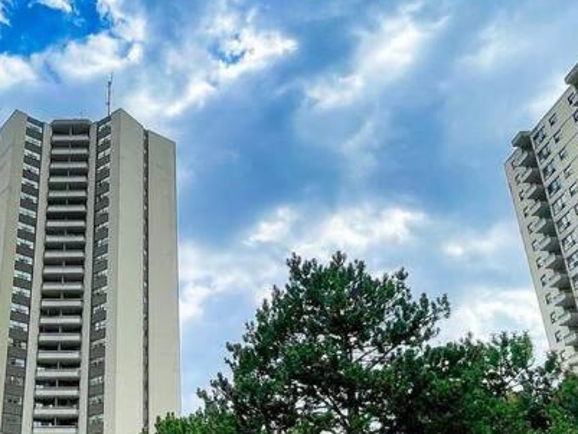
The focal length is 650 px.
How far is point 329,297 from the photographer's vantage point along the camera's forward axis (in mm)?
23460

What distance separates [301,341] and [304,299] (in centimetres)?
167

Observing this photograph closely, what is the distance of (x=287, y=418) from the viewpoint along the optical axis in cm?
2316

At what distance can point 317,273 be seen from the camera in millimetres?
24400

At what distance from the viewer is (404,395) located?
22301 millimetres

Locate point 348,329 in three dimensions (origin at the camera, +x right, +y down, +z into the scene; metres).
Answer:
(1.76, 3.94, 23.66)

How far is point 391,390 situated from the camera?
2200 cm

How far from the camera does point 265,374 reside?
77.5 feet

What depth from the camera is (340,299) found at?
23.6m

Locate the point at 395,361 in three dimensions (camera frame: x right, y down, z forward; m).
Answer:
(3.21, 4.82, 22.94)

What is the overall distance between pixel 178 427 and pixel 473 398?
21.8 meters

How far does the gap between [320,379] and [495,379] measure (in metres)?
9.12

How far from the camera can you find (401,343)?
23963 mm

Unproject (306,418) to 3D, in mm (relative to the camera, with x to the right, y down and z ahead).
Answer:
(362, 6782, 22337)

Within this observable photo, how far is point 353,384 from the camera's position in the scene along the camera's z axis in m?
22.1
